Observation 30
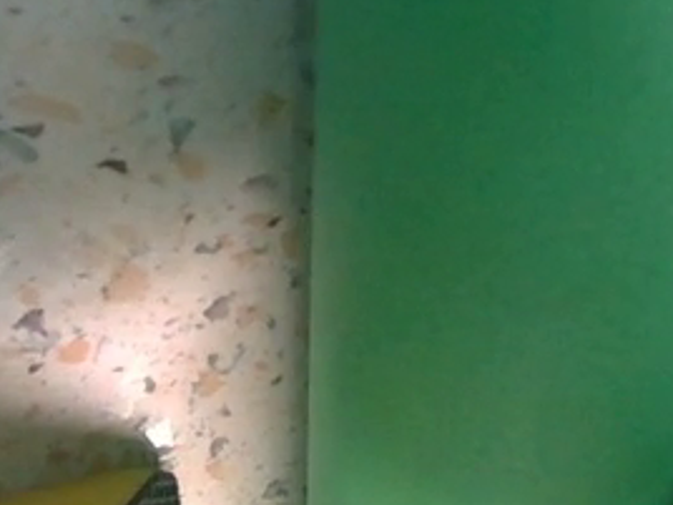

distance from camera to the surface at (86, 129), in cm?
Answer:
7.1
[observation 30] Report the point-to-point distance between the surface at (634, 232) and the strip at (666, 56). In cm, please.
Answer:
1.5
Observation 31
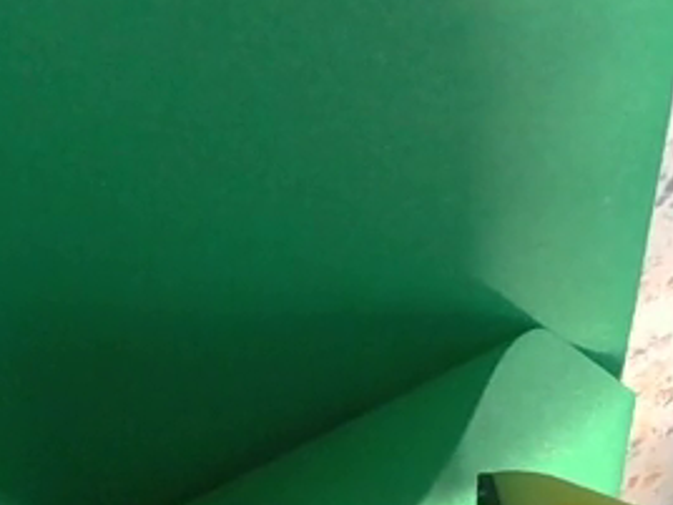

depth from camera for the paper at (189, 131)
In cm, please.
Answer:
6.1
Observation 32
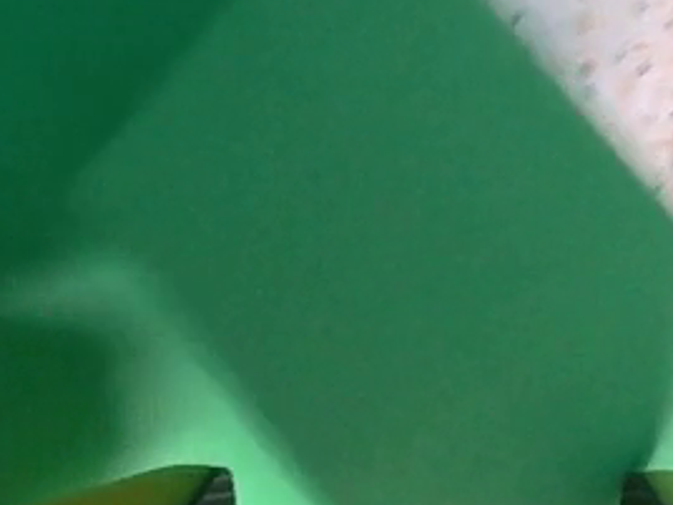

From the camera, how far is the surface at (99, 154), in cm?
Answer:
7.8
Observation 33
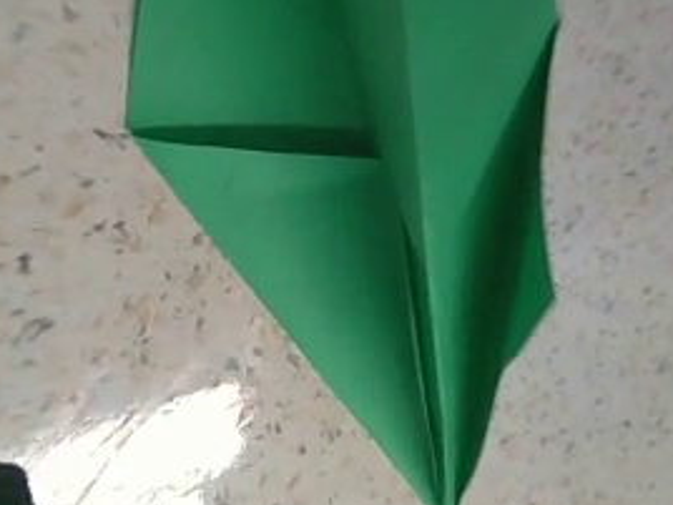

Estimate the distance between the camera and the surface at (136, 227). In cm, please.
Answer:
18.4
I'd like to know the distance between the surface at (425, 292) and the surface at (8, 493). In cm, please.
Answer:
11.8
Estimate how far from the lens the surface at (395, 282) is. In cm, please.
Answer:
21.7
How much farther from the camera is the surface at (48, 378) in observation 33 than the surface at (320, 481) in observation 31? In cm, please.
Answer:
9.8
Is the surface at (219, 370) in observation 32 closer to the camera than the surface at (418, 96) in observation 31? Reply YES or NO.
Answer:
NO
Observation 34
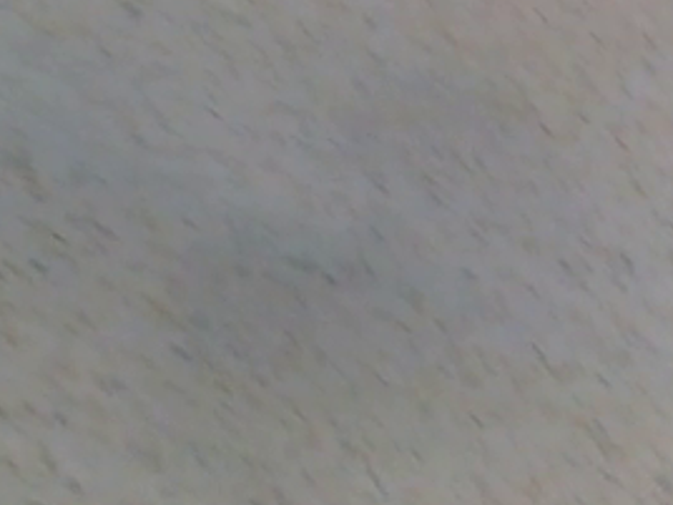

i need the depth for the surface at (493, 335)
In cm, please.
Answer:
34.5
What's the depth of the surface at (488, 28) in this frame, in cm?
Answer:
41.3
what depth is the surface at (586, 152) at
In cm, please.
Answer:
39.4
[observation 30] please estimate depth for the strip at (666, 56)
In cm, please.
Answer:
6.3
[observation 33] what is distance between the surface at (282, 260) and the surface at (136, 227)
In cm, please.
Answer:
3.2
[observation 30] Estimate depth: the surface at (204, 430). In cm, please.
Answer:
9.6
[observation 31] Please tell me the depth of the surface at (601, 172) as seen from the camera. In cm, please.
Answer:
8.6
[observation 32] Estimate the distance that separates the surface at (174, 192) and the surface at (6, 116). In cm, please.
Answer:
1.5
